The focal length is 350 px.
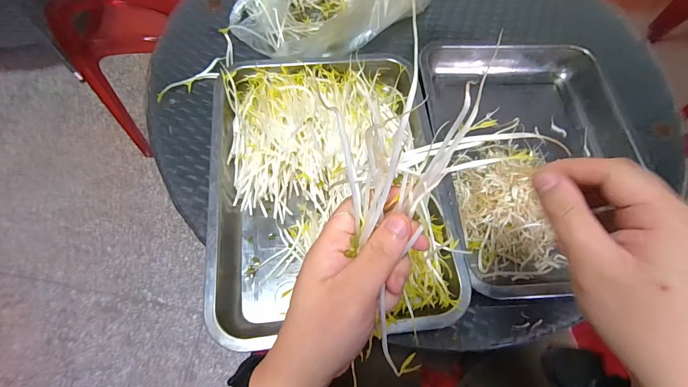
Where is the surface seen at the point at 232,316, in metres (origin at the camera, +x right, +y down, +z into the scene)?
(-0.112, 0.124, 0.356)

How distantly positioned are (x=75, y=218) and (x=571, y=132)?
1.274m

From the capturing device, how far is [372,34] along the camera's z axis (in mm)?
502

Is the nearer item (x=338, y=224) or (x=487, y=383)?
(x=338, y=224)

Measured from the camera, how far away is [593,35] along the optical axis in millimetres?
565

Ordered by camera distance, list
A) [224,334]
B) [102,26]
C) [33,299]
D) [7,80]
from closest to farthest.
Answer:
1. [224,334]
2. [102,26]
3. [33,299]
4. [7,80]

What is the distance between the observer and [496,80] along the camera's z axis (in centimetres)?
52.5

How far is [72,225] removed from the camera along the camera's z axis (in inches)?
41.69

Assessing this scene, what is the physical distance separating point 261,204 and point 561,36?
55.0 centimetres

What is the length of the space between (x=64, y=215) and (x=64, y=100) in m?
0.429

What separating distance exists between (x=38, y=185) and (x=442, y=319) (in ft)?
4.315

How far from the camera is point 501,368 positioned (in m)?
0.475

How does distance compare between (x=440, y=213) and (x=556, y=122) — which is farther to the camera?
(x=556, y=122)

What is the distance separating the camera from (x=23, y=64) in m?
1.250

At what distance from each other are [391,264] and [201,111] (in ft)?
1.251

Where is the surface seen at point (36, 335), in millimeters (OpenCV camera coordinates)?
(-813, 375, 933)

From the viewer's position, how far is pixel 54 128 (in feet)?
3.868

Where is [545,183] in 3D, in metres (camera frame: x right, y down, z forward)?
(0.121, -0.006, 0.212)

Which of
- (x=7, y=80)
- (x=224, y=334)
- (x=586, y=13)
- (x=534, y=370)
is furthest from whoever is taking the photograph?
(x=7, y=80)

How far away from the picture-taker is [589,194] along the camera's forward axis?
0.205 meters

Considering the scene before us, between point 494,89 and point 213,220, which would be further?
point 494,89

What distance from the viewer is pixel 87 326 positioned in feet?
3.162

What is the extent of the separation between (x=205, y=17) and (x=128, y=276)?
2.641 feet
